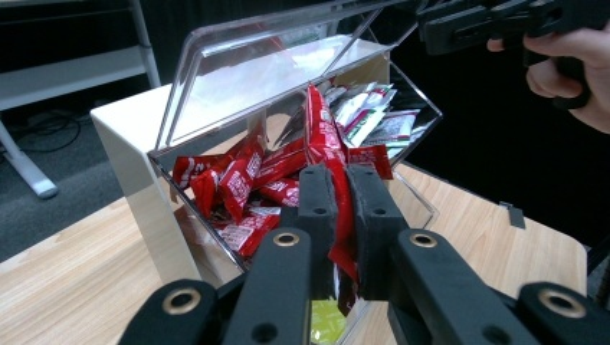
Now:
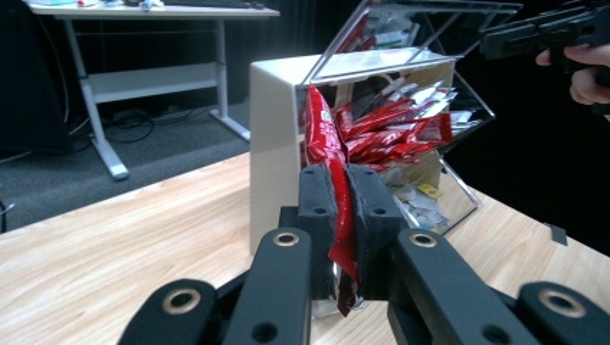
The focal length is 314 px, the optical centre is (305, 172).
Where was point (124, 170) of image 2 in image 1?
[51, 186]
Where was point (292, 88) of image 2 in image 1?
[144, 156]
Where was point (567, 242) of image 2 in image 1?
[525, 224]
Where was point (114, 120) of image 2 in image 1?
[29, 126]
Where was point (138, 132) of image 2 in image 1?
[63, 137]
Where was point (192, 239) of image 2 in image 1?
[99, 311]
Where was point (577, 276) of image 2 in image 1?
[539, 264]
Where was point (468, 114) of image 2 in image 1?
[411, 118]
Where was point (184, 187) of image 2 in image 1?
[89, 236]
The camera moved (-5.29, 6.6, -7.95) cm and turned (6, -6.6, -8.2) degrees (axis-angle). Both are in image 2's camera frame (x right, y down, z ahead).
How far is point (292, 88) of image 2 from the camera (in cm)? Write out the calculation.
Same point in image 1: (144, 156)
Lens distortion: small
Without the rotation = (144, 156) rotated by (-6, 6.6, 8.2) degrees = (189, 170)
Parallax in x = 189 − 292 = -103 px
Pixels from centre = 189 − 305 = -116 px
Depth = (focal length × move right − pixels from centre × move ahead) / parallax = (314 × (-5.29) − (-116) × (-7.95)) / (-103) = (-1661.06 − 922.2) / (-103) = -2583.26 / (-103) = 25.1 cm
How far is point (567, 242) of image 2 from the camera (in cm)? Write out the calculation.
Same point in image 1: (525, 224)
Lens distortion: small
Without the rotation = (525, 224) rotated by (-6, 6.6, 8.2) degrees = (578, 303)
Parallax in y = 303 − 242 = 61 px
Pixels from centre = 303 − 172 = 131 px
Depth = (focal length × move down − pixels from centre × move ahead) / parallax = (314 × 6.6 − 131 × (-7.95)) / 61 = (2072.4 − (-1041.45)) / 61 = 3113.85 / 61 = 51.0 cm
